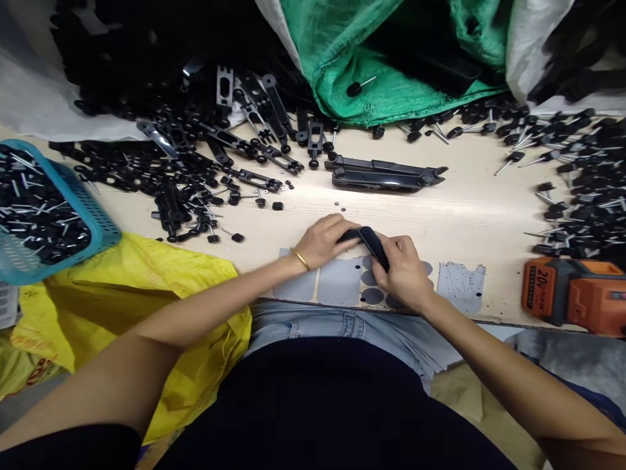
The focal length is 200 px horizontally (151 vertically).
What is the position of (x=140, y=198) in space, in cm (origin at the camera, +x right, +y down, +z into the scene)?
(-29.0, -8.1, 35.0)

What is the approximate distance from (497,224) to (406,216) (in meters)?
0.134

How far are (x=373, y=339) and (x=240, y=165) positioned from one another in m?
0.409

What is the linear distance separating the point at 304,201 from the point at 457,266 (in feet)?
0.883

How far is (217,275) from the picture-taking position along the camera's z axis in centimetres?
32.1

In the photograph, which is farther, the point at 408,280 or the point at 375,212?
the point at 375,212

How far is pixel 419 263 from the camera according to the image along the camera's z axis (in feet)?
0.836

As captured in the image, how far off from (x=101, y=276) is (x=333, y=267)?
39.6cm

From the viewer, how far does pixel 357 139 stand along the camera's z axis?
1.039ft

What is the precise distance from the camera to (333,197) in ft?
1.055

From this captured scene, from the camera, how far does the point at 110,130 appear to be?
31.1 centimetres

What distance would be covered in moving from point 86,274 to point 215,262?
242 millimetres

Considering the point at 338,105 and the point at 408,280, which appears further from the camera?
the point at 338,105

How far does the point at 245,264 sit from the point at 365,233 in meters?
0.202

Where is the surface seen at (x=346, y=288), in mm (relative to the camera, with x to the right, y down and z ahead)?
(53, 111, 321)

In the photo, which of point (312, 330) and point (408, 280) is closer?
point (408, 280)

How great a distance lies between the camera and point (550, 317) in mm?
261

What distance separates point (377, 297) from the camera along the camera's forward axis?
318 mm

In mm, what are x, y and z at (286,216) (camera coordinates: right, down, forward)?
(-43, -40, 330)

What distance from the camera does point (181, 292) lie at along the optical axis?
0.310m

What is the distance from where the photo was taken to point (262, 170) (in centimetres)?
33.0
